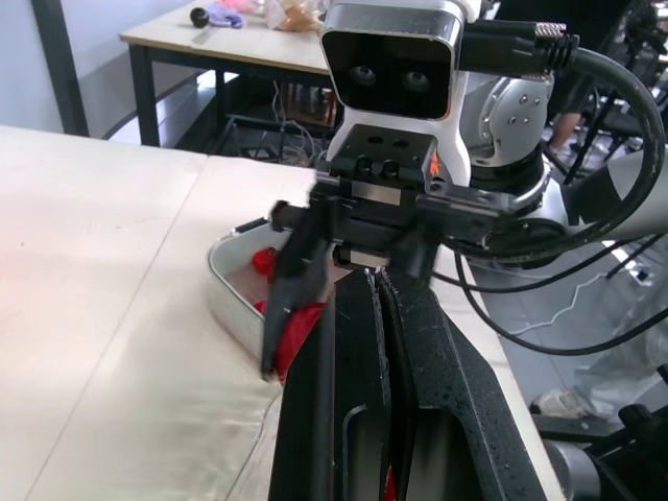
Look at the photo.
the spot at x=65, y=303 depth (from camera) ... 40.5cm.
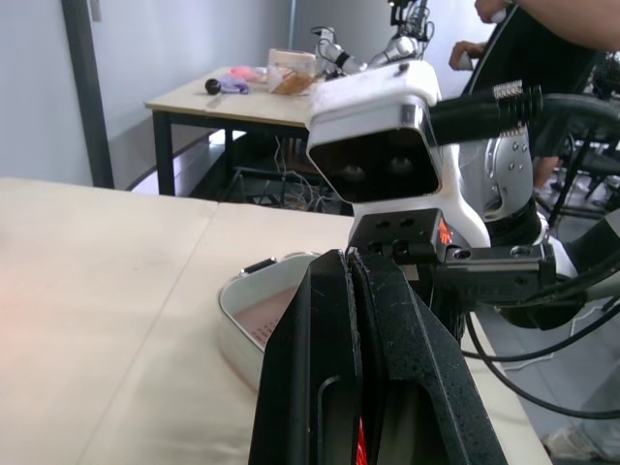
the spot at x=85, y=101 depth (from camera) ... 102.3cm.
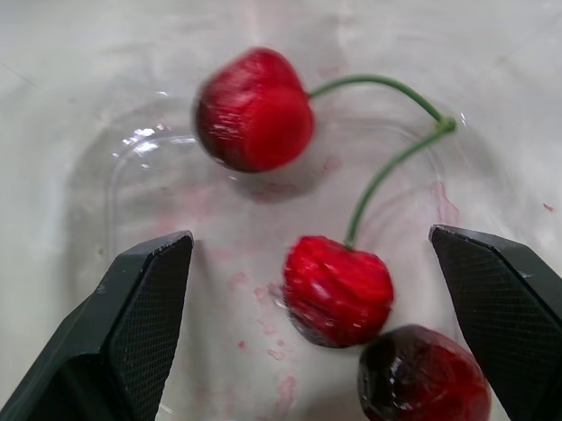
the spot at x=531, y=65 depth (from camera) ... 12.2cm.
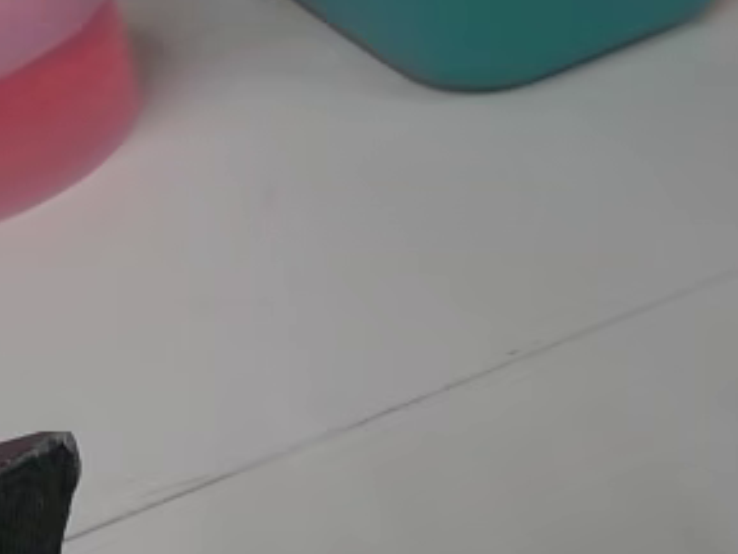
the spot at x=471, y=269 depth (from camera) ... 30.4cm.
